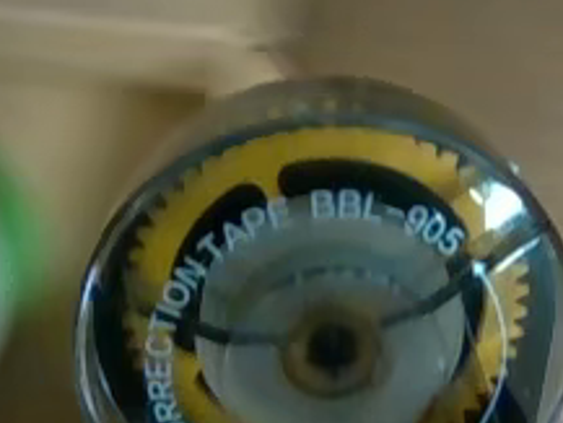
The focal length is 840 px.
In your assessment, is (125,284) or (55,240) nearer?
(125,284)

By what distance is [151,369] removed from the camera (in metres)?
0.09

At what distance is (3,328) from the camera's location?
1.016ft

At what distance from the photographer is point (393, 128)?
0.08m

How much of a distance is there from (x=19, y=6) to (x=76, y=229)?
0.12 metres

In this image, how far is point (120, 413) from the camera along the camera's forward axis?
0.09 m

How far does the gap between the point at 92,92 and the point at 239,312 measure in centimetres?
23.8

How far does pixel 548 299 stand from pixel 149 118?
235 mm

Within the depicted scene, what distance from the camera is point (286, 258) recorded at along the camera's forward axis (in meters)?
0.08

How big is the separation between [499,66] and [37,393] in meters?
0.20

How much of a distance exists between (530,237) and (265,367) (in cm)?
3.0

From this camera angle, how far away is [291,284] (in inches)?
3.26

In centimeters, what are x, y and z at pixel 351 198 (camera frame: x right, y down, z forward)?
(0.7, -0.1, 8.2)

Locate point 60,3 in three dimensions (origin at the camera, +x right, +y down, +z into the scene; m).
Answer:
(-0.051, -0.049, 0.205)

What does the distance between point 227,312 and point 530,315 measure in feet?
0.10

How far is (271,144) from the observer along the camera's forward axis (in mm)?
83

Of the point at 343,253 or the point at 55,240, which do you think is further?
the point at 55,240

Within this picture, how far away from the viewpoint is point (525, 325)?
0.276 ft

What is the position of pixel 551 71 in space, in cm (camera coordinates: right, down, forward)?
(9.4, -4.8, 28.4)

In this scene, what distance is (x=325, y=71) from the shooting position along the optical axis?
0.29 meters
